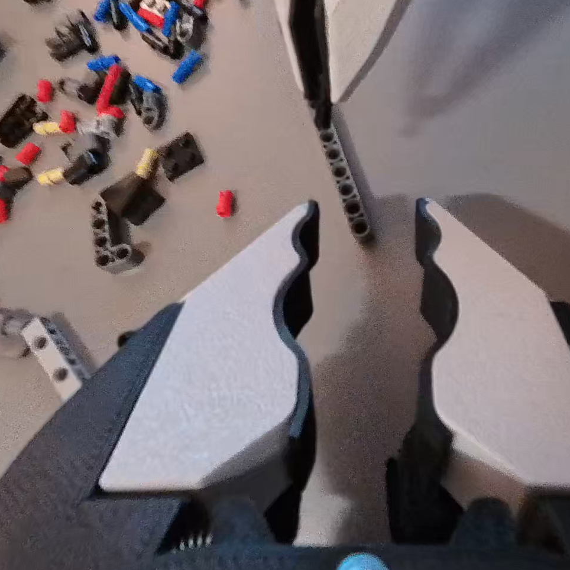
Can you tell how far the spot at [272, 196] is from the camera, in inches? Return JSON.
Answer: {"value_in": 7.4}
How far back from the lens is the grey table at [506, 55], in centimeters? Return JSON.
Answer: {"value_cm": 17.0}
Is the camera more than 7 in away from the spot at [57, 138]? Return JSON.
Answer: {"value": true}
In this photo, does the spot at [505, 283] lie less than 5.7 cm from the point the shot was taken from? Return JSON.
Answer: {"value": false}
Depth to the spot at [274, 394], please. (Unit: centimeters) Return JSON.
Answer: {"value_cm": 7.7}
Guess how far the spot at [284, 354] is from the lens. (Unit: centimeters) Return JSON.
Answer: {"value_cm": 8.4}
